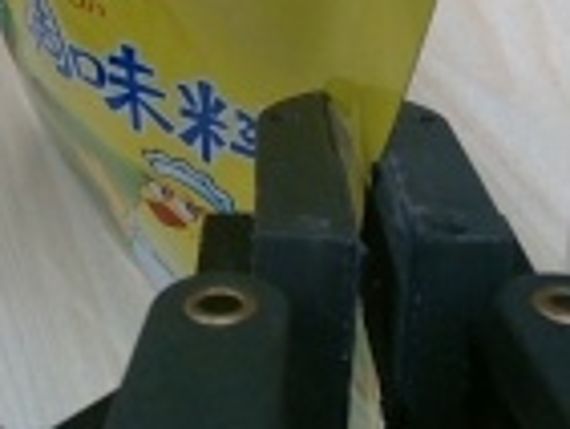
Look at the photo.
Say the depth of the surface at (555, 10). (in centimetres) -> about 27 cm
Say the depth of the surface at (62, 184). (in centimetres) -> about 26 cm
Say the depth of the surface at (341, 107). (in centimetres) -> about 11 cm
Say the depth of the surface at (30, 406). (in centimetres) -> about 23 cm
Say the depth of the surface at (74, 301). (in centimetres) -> about 24 cm
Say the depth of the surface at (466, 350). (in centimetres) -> about 8 cm
